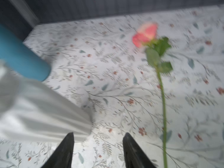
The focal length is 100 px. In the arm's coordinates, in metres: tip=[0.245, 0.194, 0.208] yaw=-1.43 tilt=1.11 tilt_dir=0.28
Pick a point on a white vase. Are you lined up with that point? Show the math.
White vase: pixel (23, 105)
Going straight down, the gripper lands at: (118, 150)
Error right in the picture ≈ -0.079 m
Error up in the picture ≈ 0.030 m
Picture right, in the arm's axes = (cos(yaw), sin(yaw)) = (cos(-1.43), sin(-1.43)) = (0.140, -0.990)
Picture up, in the arm's axes = (-sin(yaw), cos(yaw)) = (0.990, 0.140)
Move = error right · picture right + error up · picture up = -0.079 · (0.140, -0.990) + 0.030 · (0.990, 0.140) = (0.019, 0.082) m
Target = tip + move = (0.245, 0.194) + (0.019, 0.082) = (0.264, 0.276) m
Distance to move = √(0.019² + 0.082²) = 0.084 m
Lined up (within 0.02 m)? 0.084 ≥ 0.02, so no
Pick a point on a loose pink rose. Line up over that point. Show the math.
Loose pink rose: pixel (163, 102)
Going straight down, the gripper lands at: (118, 150)
Error right in the picture ≈ 0.129 m
Error up in the picture ≈ 0.095 m
Picture right, in the arm's axes = (cos(yaw), sin(yaw)) = (cos(-1.43), sin(-1.43)) = (0.140, -0.990)
Picture up, in the arm's axes = (-sin(yaw), cos(yaw)) = (0.990, 0.140)
Move = error right · picture right + error up · picture up = 0.129 · (0.140, -0.990) + 0.095 · (0.990, 0.140) = (0.112, -0.114) m
Target = tip + move = (0.245, 0.194) + (0.112, -0.114) = (0.357, 0.080) m
Distance to move = √(0.112² + (-0.114)²) = 0.160 m
Lined up already (within 0.02 m)? 0.160 ≥ 0.02, so no
